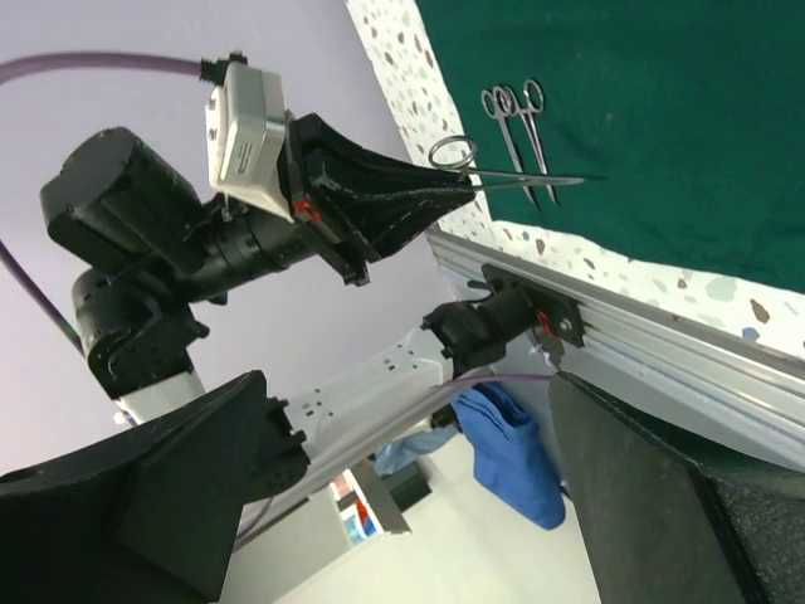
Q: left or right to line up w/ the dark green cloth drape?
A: It's right for the dark green cloth drape.
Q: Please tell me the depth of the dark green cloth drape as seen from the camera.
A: It's 30.9 cm away.
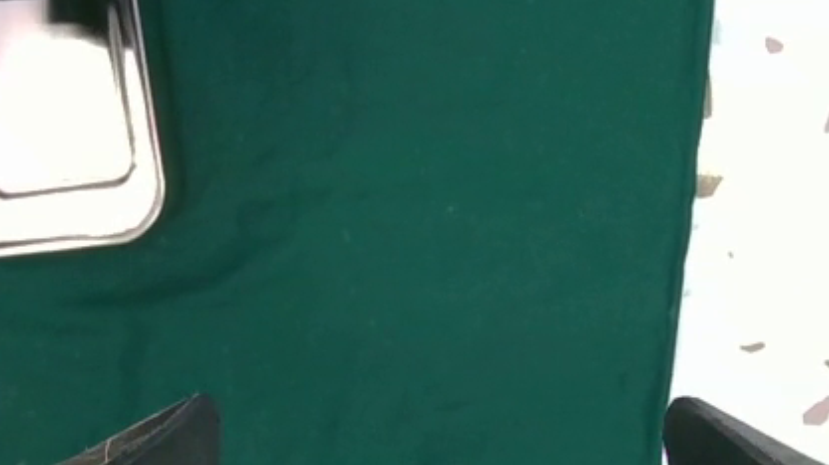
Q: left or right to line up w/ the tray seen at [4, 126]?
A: It's left for the tray.
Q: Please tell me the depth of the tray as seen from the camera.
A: It's 44.5 cm away.
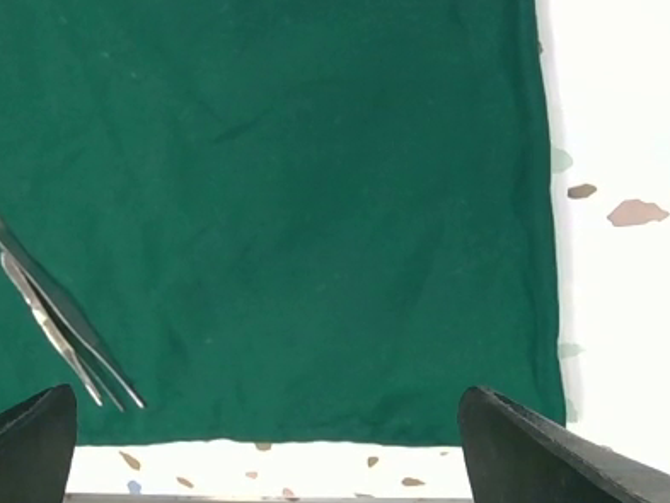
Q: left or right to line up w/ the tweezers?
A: It's left for the tweezers.
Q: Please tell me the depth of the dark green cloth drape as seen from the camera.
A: It's 28.0 cm away.
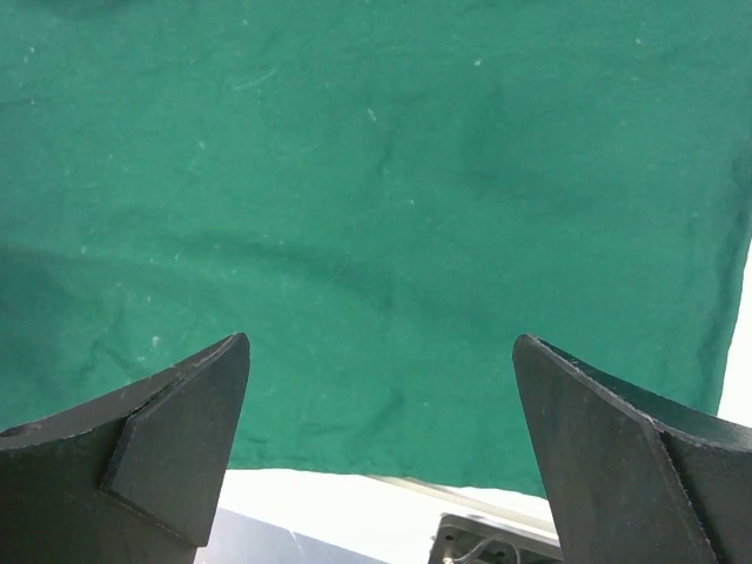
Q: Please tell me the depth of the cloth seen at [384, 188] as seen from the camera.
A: It's 26.1 cm away.
